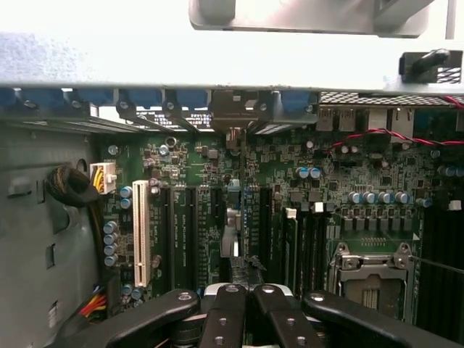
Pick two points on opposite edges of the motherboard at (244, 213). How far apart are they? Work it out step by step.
Actual size ≈ 27.4 cm
Opposite edges: (104, 212), (424, 215)
Size in the image = √((424 - 104)² + (215 - 212)²) = 320 px
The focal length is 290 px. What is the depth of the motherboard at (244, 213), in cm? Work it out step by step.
Distance from the camera = focal length · actual size / size in the image = 290 · 27.4 / 320 = 24.8 cm
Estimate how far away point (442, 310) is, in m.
0.252
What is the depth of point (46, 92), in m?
0.111
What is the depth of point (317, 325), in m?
0.095
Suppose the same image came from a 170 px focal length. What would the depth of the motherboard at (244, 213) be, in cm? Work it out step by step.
Distance from the camera = focal length · actual size / size in the image = 170 · 27.4 / 320 = 14.6 cm
